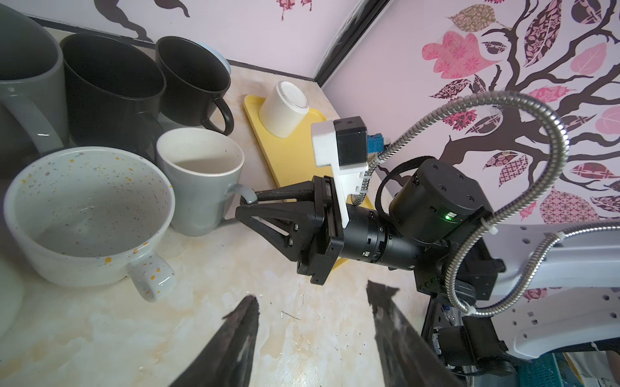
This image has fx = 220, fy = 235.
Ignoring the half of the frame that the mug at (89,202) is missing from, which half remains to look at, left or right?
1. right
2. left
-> 2.
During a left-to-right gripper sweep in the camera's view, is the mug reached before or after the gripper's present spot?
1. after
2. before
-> 2.
